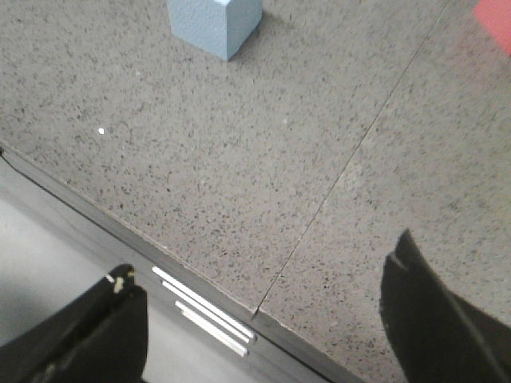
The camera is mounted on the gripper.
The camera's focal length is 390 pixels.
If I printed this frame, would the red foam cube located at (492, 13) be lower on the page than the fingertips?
No.

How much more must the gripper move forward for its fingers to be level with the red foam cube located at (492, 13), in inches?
12.3 in or so.

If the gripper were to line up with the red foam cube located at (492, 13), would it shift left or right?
Hmm, right.

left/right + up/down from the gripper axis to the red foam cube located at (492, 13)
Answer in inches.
Move the gripper 8.7 in right and 3.5 in up.

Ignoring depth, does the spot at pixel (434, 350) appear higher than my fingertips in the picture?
No.

